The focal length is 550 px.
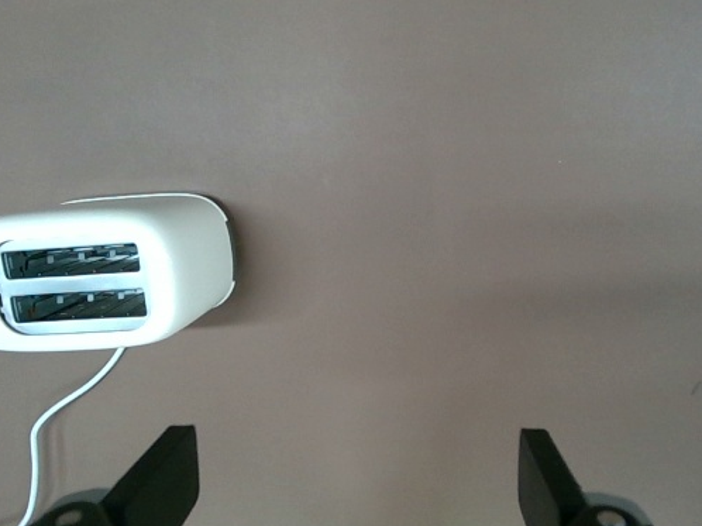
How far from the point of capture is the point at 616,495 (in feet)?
2.144

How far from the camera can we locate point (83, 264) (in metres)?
0.566

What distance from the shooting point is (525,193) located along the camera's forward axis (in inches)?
23.51

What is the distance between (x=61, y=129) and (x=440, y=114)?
1.420ft

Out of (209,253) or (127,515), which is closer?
(127,515)

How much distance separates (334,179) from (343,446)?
0.328 metres

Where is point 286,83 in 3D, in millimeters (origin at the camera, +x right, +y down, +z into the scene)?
(-70, -198, 605)

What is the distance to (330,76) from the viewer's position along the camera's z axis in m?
0.598

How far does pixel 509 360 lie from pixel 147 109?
19.96 inches

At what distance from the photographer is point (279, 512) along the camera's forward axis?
2.335 ft

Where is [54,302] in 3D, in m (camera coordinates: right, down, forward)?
(-0.307, 0.041, 0.589)

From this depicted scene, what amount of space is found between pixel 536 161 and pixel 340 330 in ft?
0.975

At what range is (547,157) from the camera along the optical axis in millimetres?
586

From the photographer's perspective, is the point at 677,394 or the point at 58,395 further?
the point at 58,395

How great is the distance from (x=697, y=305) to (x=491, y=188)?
27.5 cm

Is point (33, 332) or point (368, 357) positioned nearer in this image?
point (33, 332)

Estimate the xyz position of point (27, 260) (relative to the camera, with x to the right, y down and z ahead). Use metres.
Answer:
(-0.312, -0.003, 0.551)

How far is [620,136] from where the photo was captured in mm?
572

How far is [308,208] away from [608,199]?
338mm

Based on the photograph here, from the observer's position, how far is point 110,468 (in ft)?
2.389

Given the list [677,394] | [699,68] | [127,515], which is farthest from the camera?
[677,394]

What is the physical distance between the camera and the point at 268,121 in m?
0.616

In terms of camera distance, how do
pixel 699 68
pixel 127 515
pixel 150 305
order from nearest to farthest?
pixel 127 515 → pixel 150 305 → pixel 699 68
